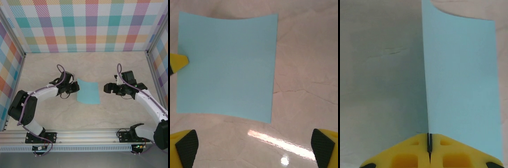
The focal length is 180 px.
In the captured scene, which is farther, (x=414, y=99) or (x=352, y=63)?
(x=414, y=99)

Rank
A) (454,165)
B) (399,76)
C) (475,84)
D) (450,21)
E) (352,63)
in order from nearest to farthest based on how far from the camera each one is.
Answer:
(454,165) < (352,63) < (399,76) < (450,21) < (475,84)

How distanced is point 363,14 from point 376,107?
0.074 meters

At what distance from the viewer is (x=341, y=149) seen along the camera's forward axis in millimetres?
132

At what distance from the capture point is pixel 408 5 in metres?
0.153

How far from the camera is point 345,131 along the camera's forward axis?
13.3 centimetres

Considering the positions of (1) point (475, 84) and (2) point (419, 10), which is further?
(1) point (475, 84)

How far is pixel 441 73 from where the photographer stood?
176 millimetres

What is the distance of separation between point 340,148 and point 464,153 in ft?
0.332

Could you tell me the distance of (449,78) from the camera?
0.182 m

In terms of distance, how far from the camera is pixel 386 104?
0.487 ft

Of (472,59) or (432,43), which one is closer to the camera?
(432,43)

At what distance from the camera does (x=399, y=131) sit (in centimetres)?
15.6

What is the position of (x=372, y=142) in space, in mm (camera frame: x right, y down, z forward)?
(-41, 47, 144)

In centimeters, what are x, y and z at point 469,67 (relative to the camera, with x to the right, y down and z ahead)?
(5.1, -1.9, 19.6)

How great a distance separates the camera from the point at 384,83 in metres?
0.146

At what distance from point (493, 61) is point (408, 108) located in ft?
0.423

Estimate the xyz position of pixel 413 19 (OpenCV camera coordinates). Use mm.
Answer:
(-9, -59, 157)

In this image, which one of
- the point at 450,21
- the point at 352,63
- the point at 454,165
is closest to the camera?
the point at 454,165

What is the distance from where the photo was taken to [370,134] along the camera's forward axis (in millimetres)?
143

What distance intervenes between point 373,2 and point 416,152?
119 millimetres

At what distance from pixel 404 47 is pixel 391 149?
99 mm
